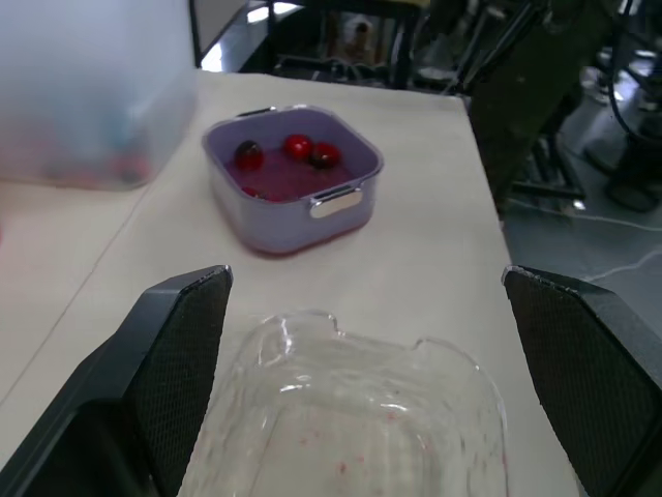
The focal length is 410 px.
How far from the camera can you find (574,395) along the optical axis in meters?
0.073

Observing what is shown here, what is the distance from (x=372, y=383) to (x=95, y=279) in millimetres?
253

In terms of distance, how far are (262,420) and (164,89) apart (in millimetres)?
361

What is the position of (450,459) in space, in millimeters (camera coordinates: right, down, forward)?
(80, 139, 269)

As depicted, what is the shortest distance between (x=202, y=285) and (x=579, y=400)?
2.89 inches

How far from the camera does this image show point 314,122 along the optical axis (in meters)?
0.452

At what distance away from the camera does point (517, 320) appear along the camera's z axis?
9.4 cm

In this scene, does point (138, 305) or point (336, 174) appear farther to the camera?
point (336, 174)

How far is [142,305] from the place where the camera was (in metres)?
0.071

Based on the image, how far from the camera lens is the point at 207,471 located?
241 millimetres

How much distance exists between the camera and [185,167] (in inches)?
18.65

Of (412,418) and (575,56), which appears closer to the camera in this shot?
(412,418)

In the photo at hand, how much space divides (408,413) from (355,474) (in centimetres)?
5.7

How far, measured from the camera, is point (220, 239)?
1.299ft

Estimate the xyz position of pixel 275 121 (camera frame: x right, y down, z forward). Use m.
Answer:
(-0.060, -0.138, 0.442)

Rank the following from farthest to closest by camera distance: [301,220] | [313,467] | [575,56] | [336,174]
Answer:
[575,56], [336,174], [301,220], [313,467]

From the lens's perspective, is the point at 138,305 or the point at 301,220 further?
the point at 301,220

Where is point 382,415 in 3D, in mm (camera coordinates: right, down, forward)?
(36, 117, 286)

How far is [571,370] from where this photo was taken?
0.243 ft

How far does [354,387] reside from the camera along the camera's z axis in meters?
0.300

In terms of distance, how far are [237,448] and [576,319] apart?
0.241 meters

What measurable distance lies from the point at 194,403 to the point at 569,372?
0.070 m

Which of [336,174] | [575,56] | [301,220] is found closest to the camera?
[301,220]
